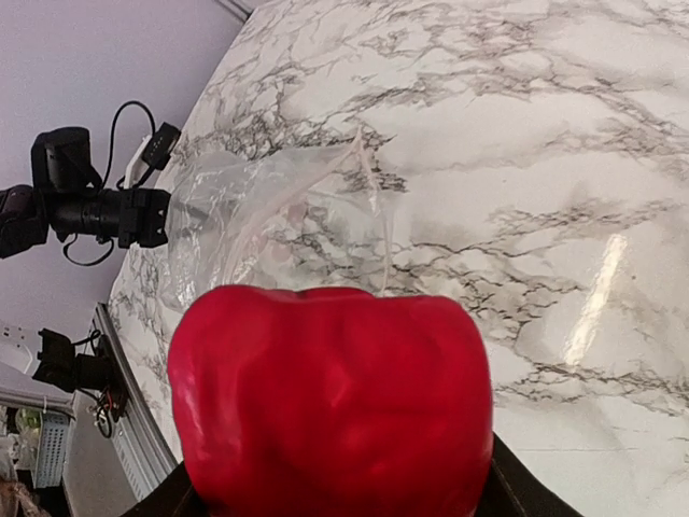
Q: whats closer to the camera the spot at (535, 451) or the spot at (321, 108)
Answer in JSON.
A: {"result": "spot at (535, 451)"}
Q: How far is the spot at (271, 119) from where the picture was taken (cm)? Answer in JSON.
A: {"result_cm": 44.5}
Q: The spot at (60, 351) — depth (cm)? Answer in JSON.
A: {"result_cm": 47.6}
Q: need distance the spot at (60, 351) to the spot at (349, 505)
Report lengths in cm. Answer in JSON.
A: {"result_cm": 62.0}
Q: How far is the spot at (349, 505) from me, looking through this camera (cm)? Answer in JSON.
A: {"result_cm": 6.2}
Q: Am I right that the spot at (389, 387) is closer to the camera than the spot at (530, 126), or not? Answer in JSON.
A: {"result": true}
